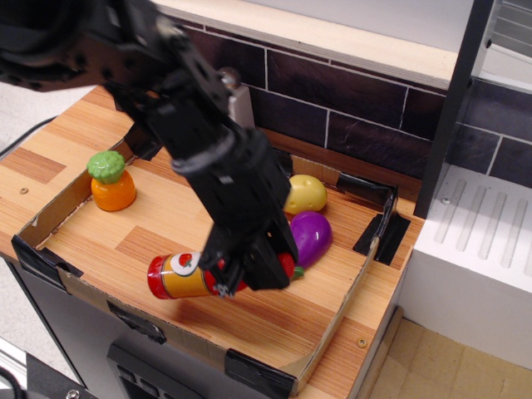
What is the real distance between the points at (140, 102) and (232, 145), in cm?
5.7
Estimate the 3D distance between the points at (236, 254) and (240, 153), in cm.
6.9
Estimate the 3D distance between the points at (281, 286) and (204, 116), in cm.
12.3
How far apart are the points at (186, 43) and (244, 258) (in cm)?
12.8
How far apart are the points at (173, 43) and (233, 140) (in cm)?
6.5
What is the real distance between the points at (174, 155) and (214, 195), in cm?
3.3
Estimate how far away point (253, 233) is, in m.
0.318
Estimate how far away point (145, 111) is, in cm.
28.0
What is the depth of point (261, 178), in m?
0.274
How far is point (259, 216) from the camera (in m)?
0.291
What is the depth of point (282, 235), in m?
0.336
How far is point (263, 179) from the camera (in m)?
0.275
